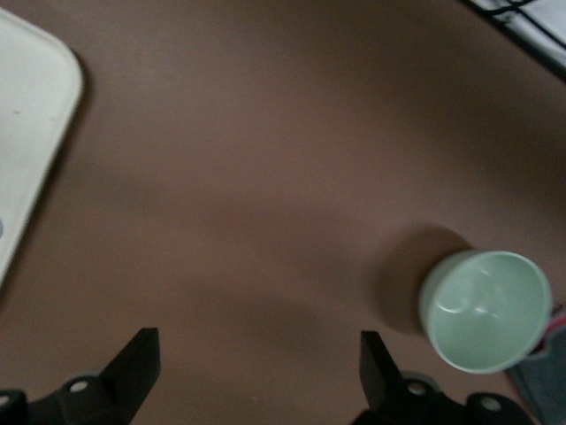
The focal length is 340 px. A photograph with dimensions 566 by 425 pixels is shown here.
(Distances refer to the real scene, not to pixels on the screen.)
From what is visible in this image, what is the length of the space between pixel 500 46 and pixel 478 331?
287 millimetres

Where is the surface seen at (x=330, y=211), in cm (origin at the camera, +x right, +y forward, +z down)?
(4.4, 33.3, -0.3)

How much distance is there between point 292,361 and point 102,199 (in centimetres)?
24.3

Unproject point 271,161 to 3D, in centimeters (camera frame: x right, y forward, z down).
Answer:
(-1.3, 31.8, -4.9)

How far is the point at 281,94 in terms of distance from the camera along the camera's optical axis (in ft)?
1.019

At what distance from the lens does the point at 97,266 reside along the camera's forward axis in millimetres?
313

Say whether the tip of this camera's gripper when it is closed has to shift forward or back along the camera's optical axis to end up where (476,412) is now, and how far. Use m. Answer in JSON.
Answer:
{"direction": "back", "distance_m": 0.070}

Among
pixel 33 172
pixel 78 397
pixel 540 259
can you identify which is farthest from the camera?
pixel 540 259

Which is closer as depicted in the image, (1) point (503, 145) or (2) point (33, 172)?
(2) point (33, 172)

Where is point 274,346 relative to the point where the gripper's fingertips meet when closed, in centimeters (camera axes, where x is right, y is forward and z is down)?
(0.0, 18.5, 7.6)

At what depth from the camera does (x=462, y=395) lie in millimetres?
389

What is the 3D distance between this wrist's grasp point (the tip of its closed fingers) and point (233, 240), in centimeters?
17.0

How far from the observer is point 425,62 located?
32.2cm

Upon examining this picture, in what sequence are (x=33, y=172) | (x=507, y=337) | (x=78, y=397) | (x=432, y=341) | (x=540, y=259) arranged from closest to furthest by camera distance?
(x=78, y=397), (x=33, y=172), (x=432, y=341), (x=507, y=337), (x=540, y=259)

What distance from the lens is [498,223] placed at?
35.9 centimetres

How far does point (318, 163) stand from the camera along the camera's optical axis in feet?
1.064

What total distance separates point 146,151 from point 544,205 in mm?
408

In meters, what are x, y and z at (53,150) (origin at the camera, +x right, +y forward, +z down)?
(-0.198, 0.290, -0.054)

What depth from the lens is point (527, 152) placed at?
351 mm

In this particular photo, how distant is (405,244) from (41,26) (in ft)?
1.242

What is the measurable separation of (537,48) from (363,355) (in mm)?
364

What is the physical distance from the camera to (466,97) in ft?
1.093

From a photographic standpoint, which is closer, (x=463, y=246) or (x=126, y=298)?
(x=126, y=298)

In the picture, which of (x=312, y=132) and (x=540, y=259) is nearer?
(x=312, y=132)

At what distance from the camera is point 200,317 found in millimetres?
334

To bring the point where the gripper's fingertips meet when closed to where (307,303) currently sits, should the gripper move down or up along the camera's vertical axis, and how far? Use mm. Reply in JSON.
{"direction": "down", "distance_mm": 30}

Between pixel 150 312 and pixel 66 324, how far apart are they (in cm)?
7.7
